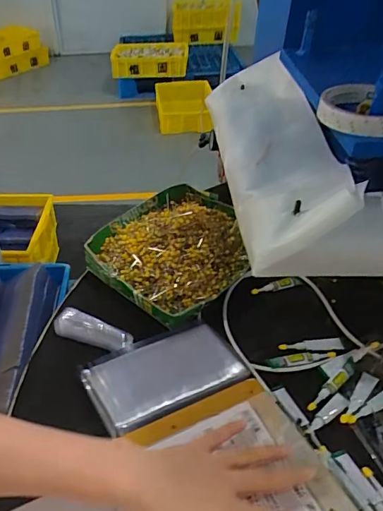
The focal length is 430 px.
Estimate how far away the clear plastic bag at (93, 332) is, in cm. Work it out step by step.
Endpoints: (56, 318), (132, 343)
Actual span ~ 9.8 cm
Apparent span = sqrt((132 - 56)**2 + (343 - 318)**2) = 80 px
Depth = focal length * actual span / apparent span = 430 * 9.8 / 80 = 52.7 cm
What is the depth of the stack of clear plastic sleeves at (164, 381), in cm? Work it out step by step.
Endpoints: (94, 407), (229, 346)
Actual span ~ 16.3 cm
Apparent span = sqrt((229 - 94)**2 + (407 - 346)**2) = 148 px
Depth = focal length * actual span / apparent span = 430 * 16.3 / 148 = 47.4 cm
